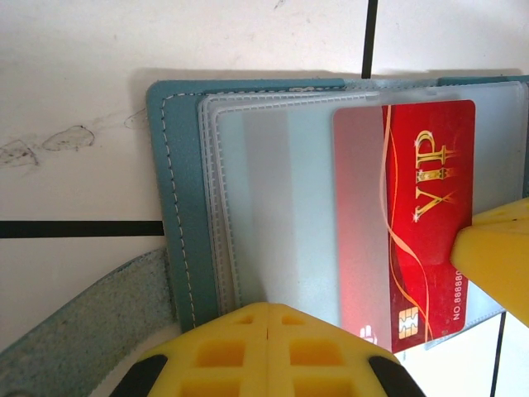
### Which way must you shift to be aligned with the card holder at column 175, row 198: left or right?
Left.

